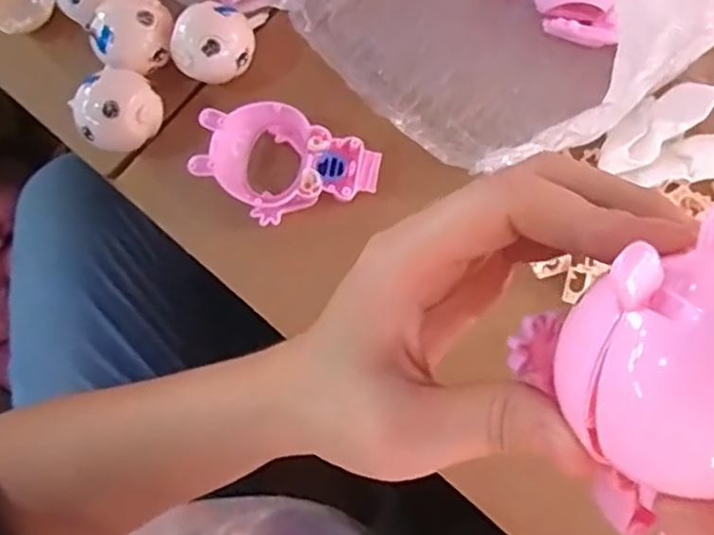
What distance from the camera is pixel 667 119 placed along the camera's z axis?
0.37m

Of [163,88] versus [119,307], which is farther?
[119,307]

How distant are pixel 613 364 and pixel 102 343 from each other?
0.42 m

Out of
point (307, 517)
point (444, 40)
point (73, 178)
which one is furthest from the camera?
point (73, 178)

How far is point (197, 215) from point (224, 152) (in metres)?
0.06

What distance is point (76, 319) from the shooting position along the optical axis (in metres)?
0.50

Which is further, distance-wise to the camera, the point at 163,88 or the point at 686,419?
the point at 163,88

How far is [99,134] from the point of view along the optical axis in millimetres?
376

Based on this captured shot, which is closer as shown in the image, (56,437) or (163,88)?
(56,437)

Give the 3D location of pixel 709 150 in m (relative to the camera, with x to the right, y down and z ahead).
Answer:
(0.194, -0.065, 0.361)

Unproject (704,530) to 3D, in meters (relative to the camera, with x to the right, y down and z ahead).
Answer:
(0.078, 0.058, 0.159)

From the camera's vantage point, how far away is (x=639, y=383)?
15.9 cm

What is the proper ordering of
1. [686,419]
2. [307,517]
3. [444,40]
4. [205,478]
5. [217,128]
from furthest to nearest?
[307,517]
[444,40]
[217,128]
[205,478]
[686,419]

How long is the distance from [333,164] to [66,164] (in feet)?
0.81

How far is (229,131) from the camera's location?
0.38 m

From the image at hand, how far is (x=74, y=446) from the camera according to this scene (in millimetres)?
291

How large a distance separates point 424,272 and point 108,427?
0.562 feet

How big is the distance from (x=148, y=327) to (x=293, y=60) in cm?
22.7

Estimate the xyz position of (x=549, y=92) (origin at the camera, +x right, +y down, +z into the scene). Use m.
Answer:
(0.120, -0.109, 0.403)

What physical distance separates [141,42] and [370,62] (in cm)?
14.1

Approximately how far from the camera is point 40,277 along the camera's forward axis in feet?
1.67

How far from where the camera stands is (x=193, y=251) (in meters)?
0.41

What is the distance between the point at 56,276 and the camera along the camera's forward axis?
50.9cm
